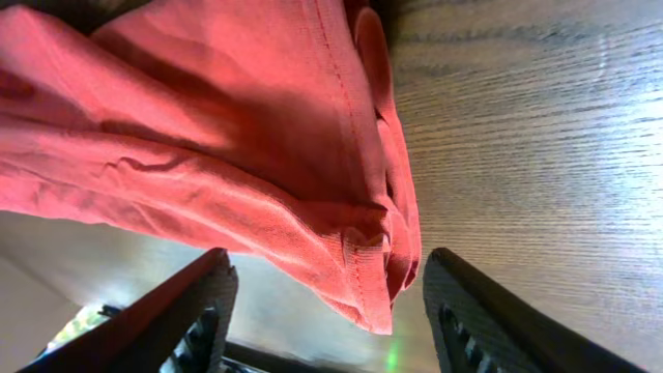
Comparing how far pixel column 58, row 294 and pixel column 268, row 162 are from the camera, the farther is pixel column 58, row 294.
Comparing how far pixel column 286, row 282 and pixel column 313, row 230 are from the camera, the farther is pixel column 286, row 282.
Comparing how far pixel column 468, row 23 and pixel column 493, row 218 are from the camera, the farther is pixel column 493, row 218.
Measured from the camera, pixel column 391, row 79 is 11.4 centimeters away.
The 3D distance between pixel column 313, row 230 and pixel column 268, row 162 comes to 3.5 centimeters.
